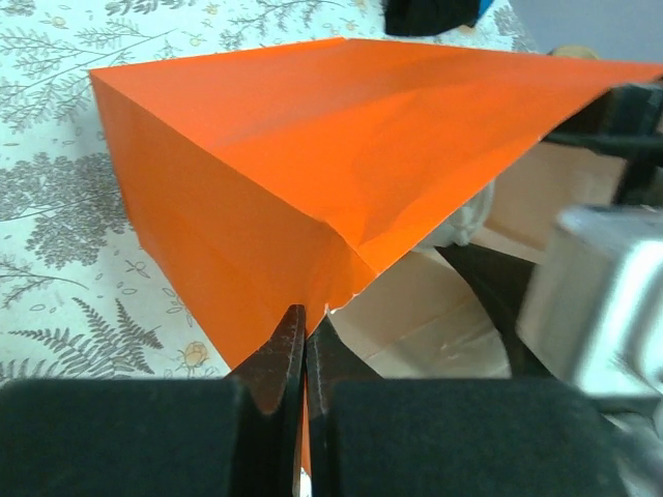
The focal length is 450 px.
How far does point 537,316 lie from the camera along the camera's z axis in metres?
0.118

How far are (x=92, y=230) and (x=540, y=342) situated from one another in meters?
0.314

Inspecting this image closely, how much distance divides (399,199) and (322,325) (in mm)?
40

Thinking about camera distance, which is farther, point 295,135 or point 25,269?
point 25,269

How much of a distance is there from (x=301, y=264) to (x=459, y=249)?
0.494 feet

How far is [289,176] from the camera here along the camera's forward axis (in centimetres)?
14.0

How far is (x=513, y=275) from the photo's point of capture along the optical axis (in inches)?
9.10

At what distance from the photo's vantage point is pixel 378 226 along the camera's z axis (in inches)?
4.46

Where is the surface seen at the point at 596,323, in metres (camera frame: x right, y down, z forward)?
(0.057, 0.016, 0.098)

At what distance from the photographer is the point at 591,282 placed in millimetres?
99

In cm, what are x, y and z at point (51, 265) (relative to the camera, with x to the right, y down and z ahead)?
(-19.9, 1.2, 30.7)

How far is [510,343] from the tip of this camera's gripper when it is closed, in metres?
0.100

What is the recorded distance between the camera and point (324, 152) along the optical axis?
15.2 cm

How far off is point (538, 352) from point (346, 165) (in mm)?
77

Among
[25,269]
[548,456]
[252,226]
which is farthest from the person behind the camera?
[25,269]

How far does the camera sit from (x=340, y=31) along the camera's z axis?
0.477 m

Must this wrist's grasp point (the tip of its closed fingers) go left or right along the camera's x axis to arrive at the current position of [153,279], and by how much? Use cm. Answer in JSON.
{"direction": "left", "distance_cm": 12.9}

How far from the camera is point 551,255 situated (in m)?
0.112

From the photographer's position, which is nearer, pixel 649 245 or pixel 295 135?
pixel 649 245

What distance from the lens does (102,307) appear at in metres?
0.315

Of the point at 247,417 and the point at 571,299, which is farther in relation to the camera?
the point at 571,299

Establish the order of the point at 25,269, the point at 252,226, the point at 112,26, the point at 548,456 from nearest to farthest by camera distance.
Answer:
1. the point at 548,456
2. the point at 252,226
3. the point at 25,269
4. the point at 112,26

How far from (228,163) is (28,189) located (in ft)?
0.797

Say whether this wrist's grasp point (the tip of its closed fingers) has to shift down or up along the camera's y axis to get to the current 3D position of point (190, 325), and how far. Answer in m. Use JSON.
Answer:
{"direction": "down", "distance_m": 0.039}

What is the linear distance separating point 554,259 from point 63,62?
0.385m

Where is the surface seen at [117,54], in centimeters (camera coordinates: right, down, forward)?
(-17.9, -16.2, 36.4)

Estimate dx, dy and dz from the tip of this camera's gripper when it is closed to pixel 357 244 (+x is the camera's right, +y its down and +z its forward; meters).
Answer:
(0.014, -0.021, -0.041)
